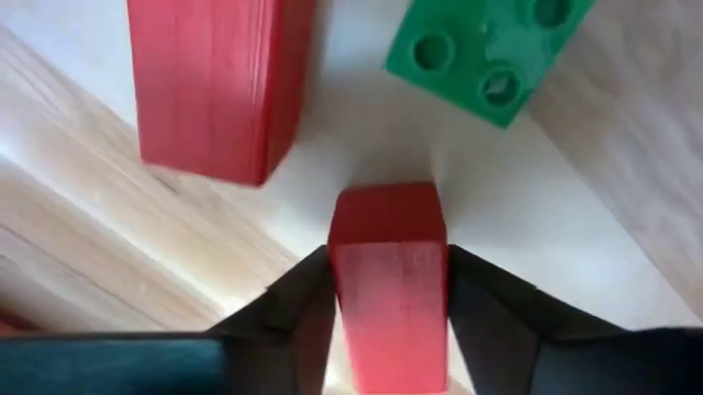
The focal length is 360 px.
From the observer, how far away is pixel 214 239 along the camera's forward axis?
12.9 centimetres

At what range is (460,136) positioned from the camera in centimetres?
10.3

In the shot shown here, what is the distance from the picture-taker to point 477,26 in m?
0.071

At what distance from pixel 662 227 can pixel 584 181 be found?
33mm

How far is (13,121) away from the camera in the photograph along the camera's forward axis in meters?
0.112

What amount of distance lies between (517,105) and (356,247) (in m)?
0.049

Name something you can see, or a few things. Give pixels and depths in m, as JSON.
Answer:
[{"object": "red block", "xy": [388, 279], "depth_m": 0.091}]

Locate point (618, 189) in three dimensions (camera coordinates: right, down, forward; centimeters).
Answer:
(8.1, -0.4, 10.7)

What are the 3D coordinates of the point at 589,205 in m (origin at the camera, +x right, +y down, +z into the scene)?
(0.074, 0.002, 0.111)

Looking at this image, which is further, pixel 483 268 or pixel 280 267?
pixel 280 267

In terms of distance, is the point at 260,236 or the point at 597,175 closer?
the point at 597,175

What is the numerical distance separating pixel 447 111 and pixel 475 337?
0.060 meters

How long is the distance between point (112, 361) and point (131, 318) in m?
0.144

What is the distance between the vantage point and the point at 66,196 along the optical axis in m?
0.125

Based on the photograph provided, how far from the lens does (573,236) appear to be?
117 mm

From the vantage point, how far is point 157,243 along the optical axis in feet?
0.434

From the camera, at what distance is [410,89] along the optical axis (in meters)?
0.098

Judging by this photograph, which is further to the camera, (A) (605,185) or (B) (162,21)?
(A) (605,185)
